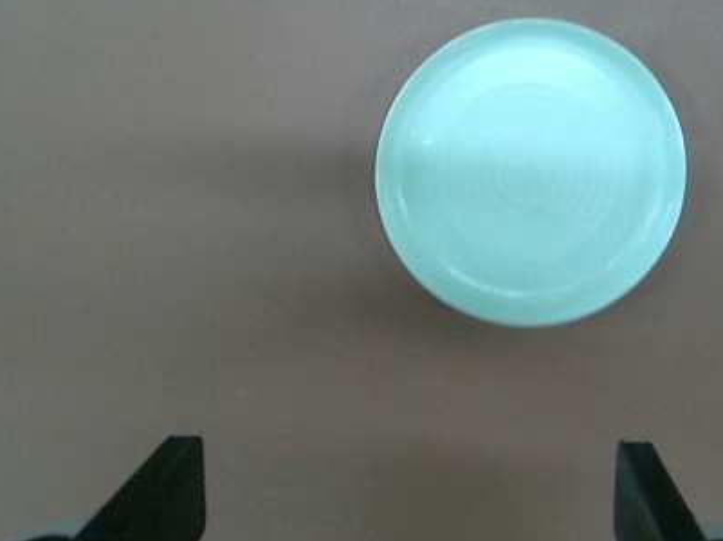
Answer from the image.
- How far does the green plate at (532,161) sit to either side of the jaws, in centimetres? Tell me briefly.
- Roughly 5.6 centimetres right.
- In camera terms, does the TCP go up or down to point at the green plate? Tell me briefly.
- Should be up.
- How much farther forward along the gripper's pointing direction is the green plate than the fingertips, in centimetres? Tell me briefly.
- Approx. 26.8 centimetres.
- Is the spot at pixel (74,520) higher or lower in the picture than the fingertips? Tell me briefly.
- In the picture, the spot at pixel (74,520) appears lower than the fingertips.
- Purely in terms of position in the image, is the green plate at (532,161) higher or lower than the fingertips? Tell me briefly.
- The green plate at (532,161) is higher in the image.
